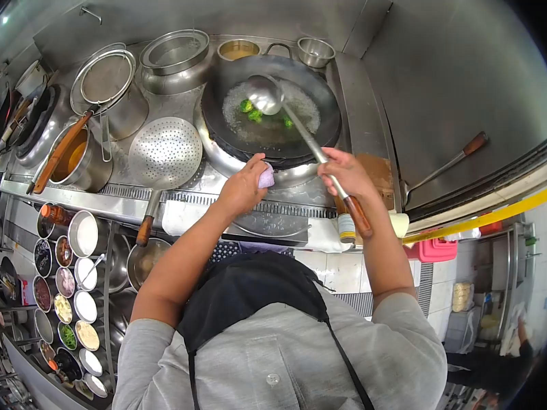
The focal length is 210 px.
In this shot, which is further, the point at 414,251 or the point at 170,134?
the point at 414,251

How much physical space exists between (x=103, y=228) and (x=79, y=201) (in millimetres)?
183

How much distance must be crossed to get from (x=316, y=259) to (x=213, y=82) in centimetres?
121.3

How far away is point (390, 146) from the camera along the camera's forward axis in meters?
0.732

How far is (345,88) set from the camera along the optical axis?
816mm

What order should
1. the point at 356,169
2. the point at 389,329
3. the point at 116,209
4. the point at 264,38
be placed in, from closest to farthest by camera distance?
the point at 389,329 < the point at 356,169 < the point at 116,209 < the point at 264,38

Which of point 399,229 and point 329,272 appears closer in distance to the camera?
point 399,229

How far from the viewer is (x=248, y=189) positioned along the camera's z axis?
0.429 m

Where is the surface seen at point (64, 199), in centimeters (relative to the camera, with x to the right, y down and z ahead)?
(-81.9, -2.2, 51.7)

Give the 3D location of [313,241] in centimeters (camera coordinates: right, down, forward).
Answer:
(12.5, 11.3, 64.1)

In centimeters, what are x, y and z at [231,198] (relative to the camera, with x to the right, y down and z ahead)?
(-8.6, -1.4, 42.1)

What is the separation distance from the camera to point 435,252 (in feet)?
3.066

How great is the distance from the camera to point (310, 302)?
24.4 centimetres

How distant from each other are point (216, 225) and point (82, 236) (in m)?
0.554

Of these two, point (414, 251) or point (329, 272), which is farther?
point (329, 272)

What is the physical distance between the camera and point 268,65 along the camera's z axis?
2.148 ft

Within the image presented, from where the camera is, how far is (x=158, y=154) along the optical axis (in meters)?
0.645

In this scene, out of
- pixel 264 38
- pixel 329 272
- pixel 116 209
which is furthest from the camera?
pixel 329 272

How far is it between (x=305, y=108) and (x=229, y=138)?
0.965 feet

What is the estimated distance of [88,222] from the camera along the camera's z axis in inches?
19.47

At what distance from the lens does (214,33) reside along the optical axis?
0.808m

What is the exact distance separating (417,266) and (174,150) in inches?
79.37

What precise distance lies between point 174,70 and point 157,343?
3.033 feet
